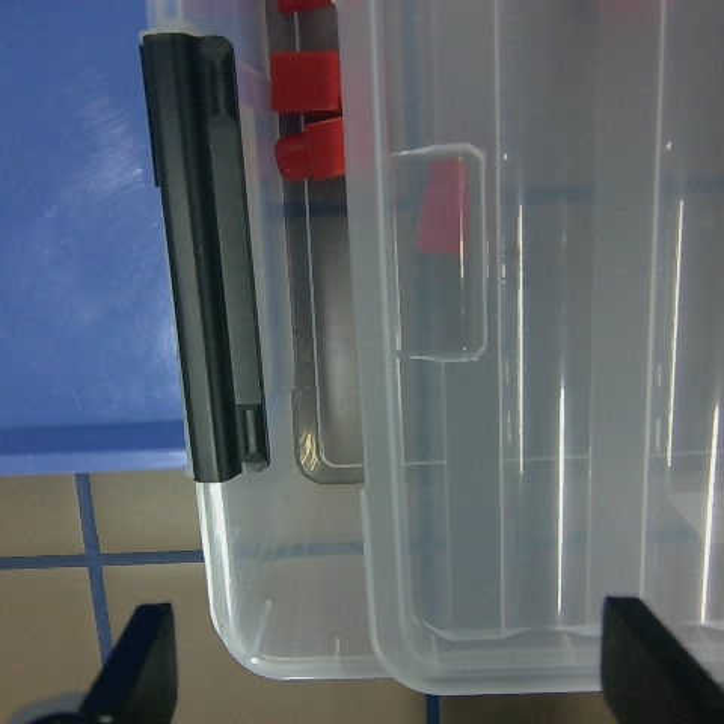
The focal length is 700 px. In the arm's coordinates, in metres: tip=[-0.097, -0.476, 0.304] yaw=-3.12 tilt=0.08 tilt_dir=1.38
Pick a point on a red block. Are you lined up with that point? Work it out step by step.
Red block: at (303, 76)
Going straight down, the gripper lands at: (359, 363)
Gap right in the image: about -0.028 m
Gap up in the image: about 0.170 m
Image right, in the arm's axes = (cos(yaw), sin(yaw)) = (cos(-3.12), sin(-3.12)) = (-1.000, -0.022)
Image up, in the arm's axes = (-sin(yaw), cos(yaw)) = (0.022, -1.000)
Move = gap right * image right + gap up * image up = -0.028 * (-1.000, -0.022) + 0.170 * (0.022, -1.000) = (0.032, -0.169) m
New position = tip + move = (-0.097, -0.476) + (0.032, -0.169) = (-0.065, -0.645) m
Distance to move = sqrt(0.032^2 + (-0.169)^2) = 0.172 m
Lined up (within 0.02 m)? 0.172 >= 0.02, so no
